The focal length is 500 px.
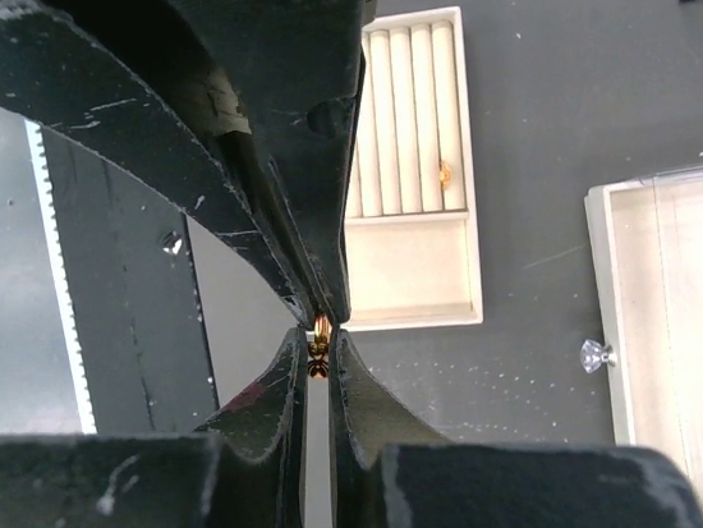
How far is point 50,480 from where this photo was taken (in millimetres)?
31

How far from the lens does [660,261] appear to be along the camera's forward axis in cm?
34.2

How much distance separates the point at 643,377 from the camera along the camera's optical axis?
1.138 feet

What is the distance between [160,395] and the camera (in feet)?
1.40

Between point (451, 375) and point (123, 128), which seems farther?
point (451, 375)

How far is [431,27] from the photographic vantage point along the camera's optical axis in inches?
14.94

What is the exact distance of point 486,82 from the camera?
38.6cm

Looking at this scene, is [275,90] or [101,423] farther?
[101,423]

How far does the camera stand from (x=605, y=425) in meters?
0.39

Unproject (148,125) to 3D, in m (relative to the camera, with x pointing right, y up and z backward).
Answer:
(-0.031, 0.021, -0.077)

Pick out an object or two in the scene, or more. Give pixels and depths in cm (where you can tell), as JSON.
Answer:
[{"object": "beige drawer box", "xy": [680, 345], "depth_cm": 34.4}, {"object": "crystal knob", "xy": [589, 356], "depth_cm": 33.7}, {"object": "tiny gold ring", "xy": [320, 333]}]

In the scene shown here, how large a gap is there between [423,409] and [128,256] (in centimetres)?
27.9

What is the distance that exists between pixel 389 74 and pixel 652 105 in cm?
19.5

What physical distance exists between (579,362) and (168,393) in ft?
1.11

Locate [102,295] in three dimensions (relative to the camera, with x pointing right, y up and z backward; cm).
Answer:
(-21.6, -2.8, -42.6)

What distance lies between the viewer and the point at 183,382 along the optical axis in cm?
42.2

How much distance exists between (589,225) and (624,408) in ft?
0.43

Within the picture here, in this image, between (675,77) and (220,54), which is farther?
(675,77)
